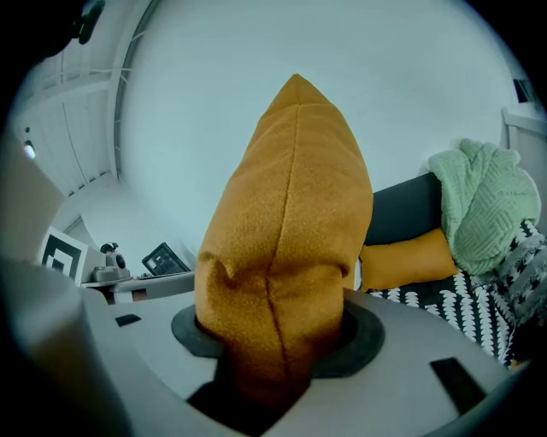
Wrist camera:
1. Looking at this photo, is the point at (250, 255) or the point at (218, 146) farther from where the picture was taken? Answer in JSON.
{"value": "point at (218, 146)"}
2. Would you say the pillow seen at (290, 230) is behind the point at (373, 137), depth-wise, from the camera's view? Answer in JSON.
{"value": false}
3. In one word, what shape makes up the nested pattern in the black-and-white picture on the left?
Square
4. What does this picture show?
It shows a wide-angle view of a room with a mustard-orange cushion in a gripper, a dark sofa with a green knitted blanket on the right, and a shelf with objects on the left.
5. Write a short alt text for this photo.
A mustard-orange cushion held up in front of a gripper, with a sofa and a pale wall behind it.
